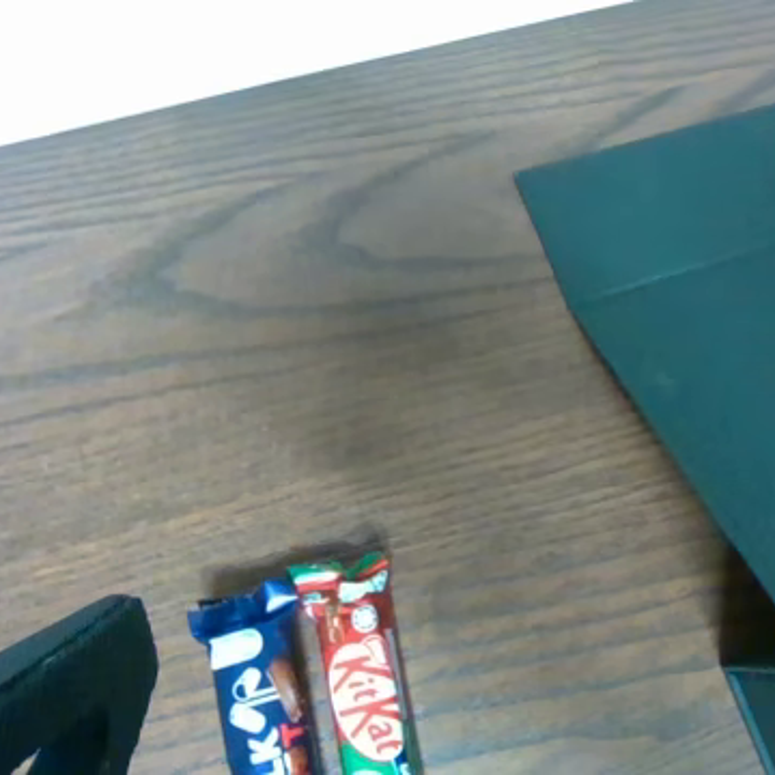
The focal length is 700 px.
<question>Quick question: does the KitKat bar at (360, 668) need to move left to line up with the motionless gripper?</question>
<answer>No.</answer>
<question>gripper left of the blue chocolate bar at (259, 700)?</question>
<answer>No.</answer>
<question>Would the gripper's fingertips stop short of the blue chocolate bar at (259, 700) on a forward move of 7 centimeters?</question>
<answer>Yes.</answer>
